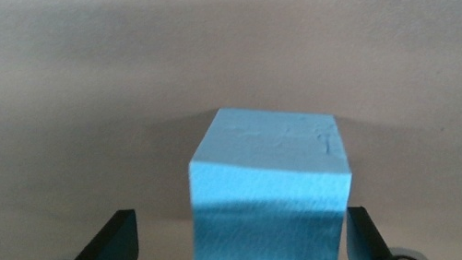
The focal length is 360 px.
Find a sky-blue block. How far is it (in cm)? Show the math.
Pixel: (270, 176)
Edge pixels: (191, 196), (344, 210)
Span in the image = √((344 - 191)² + (210 - 196)²) = 154 px
Actual span ≈ 5.5 cm
Distance from the camera = focal length × actual span / span in the image = 360 × 5.5 / 154 = 12.9 cm
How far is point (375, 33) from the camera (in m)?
0.166
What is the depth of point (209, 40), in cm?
17.3
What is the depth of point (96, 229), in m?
0.208
